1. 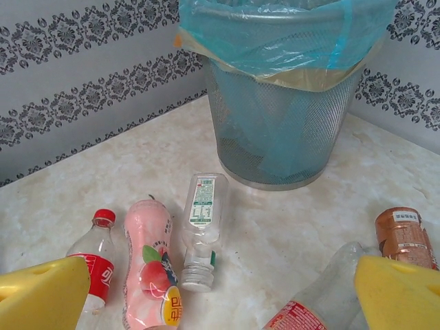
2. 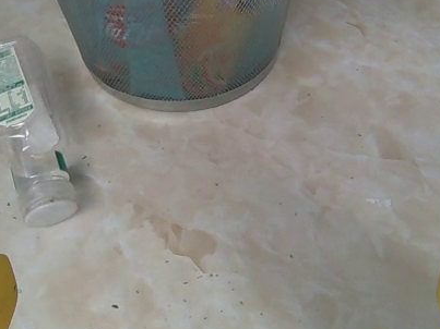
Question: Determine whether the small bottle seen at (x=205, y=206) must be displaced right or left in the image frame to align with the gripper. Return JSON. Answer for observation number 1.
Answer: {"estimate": "right"}

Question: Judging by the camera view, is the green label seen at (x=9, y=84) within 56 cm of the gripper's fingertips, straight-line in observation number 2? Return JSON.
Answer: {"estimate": true}

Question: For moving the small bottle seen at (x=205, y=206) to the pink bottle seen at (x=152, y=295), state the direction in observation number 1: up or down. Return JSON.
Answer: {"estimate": "down"}

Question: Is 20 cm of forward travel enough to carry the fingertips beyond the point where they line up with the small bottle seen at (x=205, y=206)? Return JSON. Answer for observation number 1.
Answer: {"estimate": false}

